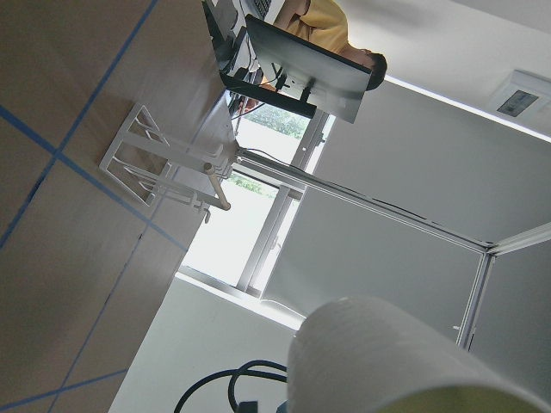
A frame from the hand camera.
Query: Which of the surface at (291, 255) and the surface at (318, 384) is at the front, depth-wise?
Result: The surface at (318, 384)
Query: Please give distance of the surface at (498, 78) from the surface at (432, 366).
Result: ~104.7 inches
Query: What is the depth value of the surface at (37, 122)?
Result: ~19.5 inches
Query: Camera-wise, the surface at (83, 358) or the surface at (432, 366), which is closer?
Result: The surface at (432, 366)
